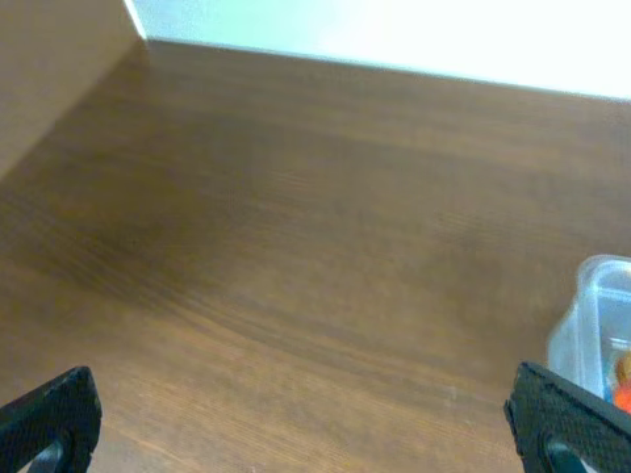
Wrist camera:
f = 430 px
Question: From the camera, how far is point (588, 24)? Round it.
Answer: About 46cm

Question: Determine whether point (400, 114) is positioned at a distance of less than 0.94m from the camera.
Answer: Yes

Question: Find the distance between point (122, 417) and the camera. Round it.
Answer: About 35cm

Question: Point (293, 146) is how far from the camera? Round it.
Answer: About 52cm

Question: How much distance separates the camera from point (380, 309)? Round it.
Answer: About 38cm

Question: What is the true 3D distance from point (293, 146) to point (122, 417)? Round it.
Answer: About 34cm

